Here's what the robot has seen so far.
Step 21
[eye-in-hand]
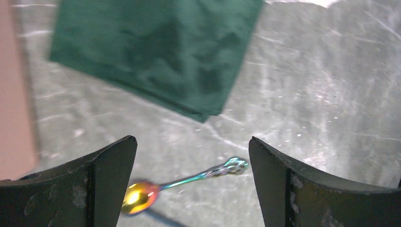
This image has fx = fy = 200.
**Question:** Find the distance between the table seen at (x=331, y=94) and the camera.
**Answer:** Somewhere near 0.230 meters.

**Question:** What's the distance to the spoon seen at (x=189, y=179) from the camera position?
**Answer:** It's roughly 0.294 meters from the lens.

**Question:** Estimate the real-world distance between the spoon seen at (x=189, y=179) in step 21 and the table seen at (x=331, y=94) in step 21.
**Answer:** approx 0.212 meters

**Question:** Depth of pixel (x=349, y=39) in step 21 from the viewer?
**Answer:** The camera is 0.214 meters from pixel (x=349, y=39) in step 21.

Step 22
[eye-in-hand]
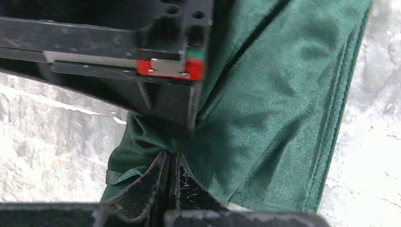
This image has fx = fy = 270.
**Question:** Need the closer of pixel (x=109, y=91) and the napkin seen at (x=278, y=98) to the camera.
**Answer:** Looks like pixel (x=109, y=91).

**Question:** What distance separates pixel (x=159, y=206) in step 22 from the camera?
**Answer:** Looks like 0.077 meters.

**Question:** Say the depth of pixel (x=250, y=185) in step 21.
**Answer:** Around 0.278 meters.

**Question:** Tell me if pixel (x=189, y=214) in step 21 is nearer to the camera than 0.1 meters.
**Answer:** nope

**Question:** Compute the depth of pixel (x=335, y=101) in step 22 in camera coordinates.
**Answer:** Roughly 0.152 meters from the viewpoint.

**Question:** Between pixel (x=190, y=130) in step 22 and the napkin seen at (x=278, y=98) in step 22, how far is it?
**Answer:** Around 0.052 meters.

